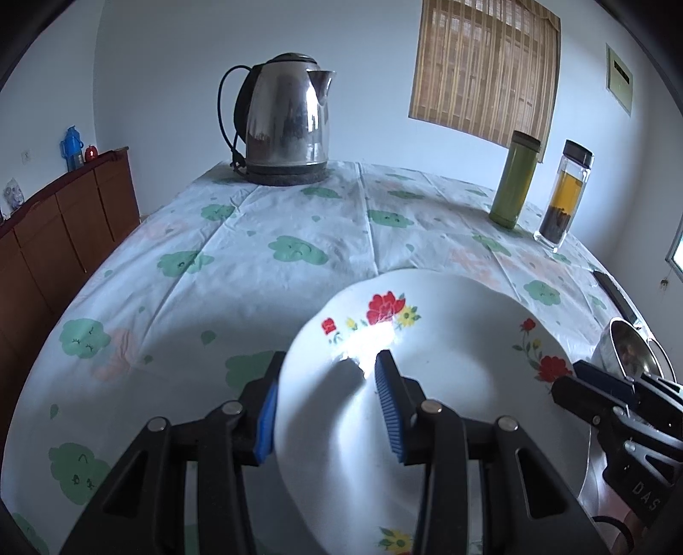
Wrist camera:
[INFO] distant one of the spot at pixel (315, 134), the spot at pixel (438, 325): spot at pixel (315, 134)
[INFO] the spot at pixel (242, 306) z-depth (cm): 19.8
[INFO] extra depth of the spot at pixel (252, 94) over the spot at pixel (199, 260) (cm): 11.3
[INFO] depth to the spot at pixel (468, 314) (cm): 15.7
[INFO] real distance the spot at pixel (199, 260) to the spot at pixel (468, 314) (cm): 24.4
[INFO] distance the spot at pixel (315, 134) to the spot at pixel (252, 94) (cm): 14.3
[INFO] the spot at pixel (150, 128) depth value (cm): 132.9
[INFO] the spot at pixel (242, 306) / the spot at pixel (150, 128) distance (cm): 215.3
